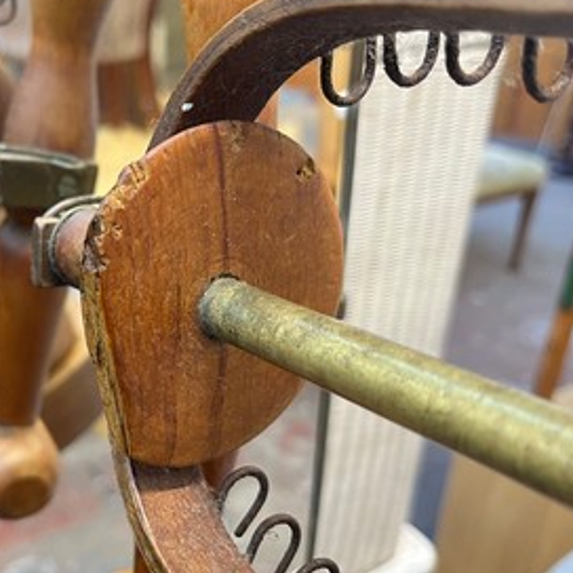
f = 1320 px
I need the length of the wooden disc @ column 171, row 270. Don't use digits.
fifty-three millimetres
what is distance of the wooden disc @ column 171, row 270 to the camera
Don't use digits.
one hundred ninety-three millimetres
